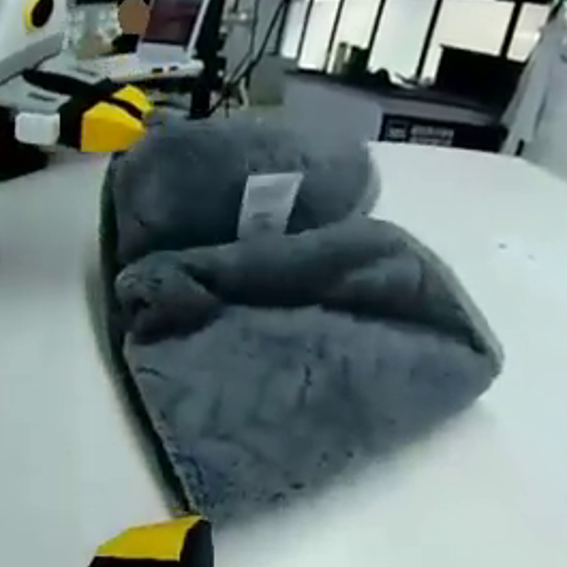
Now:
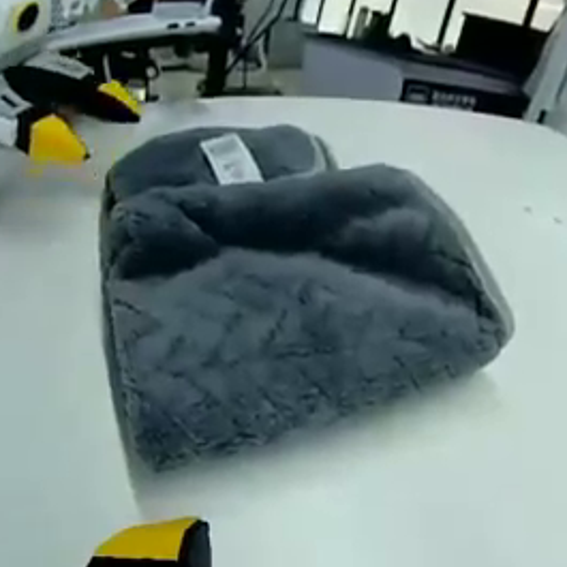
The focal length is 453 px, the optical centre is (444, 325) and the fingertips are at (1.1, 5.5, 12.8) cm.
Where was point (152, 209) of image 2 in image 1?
[162, 274]
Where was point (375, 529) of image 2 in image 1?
[384, 558]
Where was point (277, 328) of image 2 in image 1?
[306, 384]
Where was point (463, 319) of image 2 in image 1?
[458, 357]
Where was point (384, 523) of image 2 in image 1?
[392, 552]
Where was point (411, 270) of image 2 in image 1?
[406, 314]
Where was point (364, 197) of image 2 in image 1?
[356, 251]
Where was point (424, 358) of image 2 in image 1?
[422, 397]
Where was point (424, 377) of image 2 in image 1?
[424, 415]
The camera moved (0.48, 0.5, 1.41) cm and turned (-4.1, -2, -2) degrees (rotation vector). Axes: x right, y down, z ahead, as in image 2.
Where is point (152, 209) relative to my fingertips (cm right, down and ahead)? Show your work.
In image 1: (162, 274)
Lens distortion: too large to triangulate
Depth ≈ 16.9 cm
Right of the camera ≈ -13.2 cm
Down from the camera ≈ -5.2 cm
From the fingertips = (right, down, depth) - fingertips = (-13.2, -5.2, 16.9) - (1.1, 5.5, 12.8) = (-14.3, -10.7, 4.1) cm
If I closed now, would that point be between the fingertips? no
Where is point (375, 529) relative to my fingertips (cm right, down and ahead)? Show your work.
In image 1: (384, 558)
Lens distortion: too large to triangulate
Depth ≈ 14.8 cm
Right of the camera ≈ -2.5 cm
Down from the camera ≈ 7.2 cm
From the fingertips = (right, down, depth) - fingertips = (-2.5, 7.2, 14.8) - (1.1, 5.5, 12.8) = (-3.6, 1.7, 2.0) cm
If I closed now, would that point be between the fingertips? no
